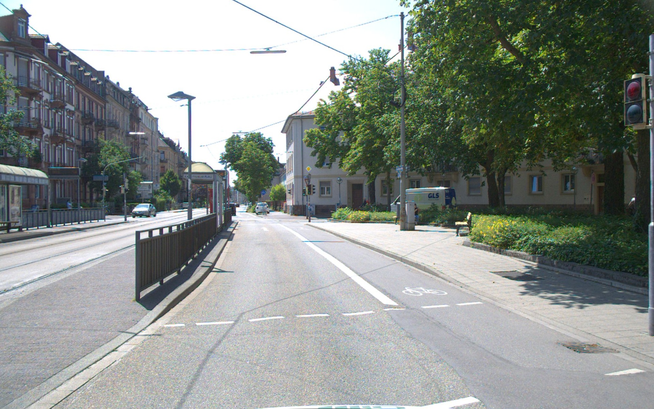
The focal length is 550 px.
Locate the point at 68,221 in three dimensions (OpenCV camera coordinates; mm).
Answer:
(-16406, 1209, 34186)

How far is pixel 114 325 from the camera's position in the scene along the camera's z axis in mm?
6650

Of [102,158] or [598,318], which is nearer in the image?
[598,318]

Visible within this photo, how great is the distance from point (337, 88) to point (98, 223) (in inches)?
1322

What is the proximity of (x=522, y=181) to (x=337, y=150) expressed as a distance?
54.9ft

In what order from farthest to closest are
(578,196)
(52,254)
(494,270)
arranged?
(578,196) > (52,254) > (494,270)

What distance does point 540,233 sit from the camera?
15.7 m

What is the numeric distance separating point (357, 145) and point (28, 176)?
23.1 meters

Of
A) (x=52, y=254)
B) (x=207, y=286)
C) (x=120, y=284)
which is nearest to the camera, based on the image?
(x=120, y=284)

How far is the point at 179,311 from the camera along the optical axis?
7.94m

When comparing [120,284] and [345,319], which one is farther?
[120,284]

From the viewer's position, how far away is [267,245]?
19481 mm

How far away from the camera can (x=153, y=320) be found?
23.4ft

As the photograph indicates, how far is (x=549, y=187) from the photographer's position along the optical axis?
153ft

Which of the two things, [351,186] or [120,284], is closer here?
[120,284]

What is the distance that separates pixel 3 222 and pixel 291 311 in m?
20.9

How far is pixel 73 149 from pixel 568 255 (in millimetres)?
66213

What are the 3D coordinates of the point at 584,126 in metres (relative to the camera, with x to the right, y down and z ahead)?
(5.68, -1.60, 12.40)

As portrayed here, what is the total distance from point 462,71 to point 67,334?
32.2ft

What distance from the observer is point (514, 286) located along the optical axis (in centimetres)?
1037

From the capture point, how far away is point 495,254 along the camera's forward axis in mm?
14626

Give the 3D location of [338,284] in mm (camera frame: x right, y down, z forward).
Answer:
(108, 1542, 10693)

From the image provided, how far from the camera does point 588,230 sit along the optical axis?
48.2 feet
